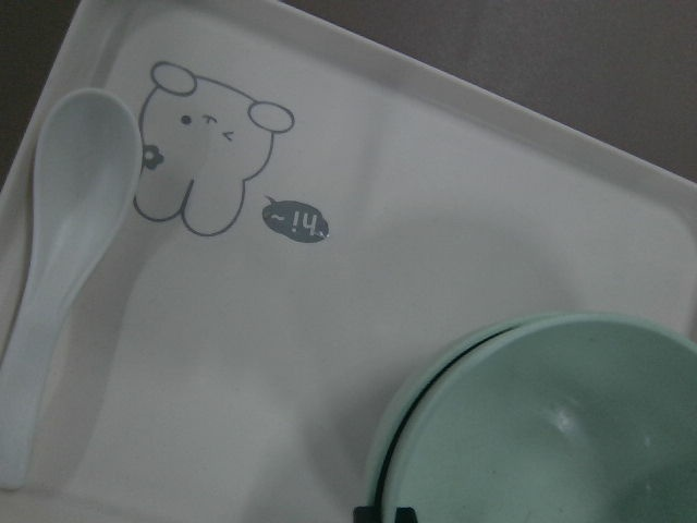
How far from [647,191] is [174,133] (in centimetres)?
21.9

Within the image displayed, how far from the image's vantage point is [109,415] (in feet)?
0.64

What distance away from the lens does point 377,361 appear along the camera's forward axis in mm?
217

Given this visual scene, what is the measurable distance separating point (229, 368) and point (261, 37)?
13.8cm

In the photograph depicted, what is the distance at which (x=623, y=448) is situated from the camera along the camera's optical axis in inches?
7.78

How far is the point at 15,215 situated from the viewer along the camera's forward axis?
0.18 meters

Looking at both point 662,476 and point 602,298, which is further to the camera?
point 602,298

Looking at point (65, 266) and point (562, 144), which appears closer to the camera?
point (65, 266)

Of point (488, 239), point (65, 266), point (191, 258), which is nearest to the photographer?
point (65, 266)

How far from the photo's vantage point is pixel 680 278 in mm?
249

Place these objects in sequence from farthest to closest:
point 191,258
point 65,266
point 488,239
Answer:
point 488,239
point 191,258
point 65,266

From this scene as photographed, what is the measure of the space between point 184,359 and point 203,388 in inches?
0.55

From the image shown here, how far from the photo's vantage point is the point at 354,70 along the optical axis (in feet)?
0.72

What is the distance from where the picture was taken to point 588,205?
240 millimetres

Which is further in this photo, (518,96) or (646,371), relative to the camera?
(518,96)

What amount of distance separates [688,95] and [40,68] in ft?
0.98

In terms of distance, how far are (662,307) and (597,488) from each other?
0.320ft

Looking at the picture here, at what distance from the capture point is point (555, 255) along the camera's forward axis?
0.24 m

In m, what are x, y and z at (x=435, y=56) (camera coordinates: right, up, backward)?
(0.039, 0.095, -0.230)

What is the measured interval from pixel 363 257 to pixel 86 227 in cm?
10.7

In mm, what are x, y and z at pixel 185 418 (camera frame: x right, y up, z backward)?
(-65, -61, -200)

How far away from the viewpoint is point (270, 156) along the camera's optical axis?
0.21 meters

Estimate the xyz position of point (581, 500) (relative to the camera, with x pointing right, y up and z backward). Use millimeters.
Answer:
(93, -94, -202)
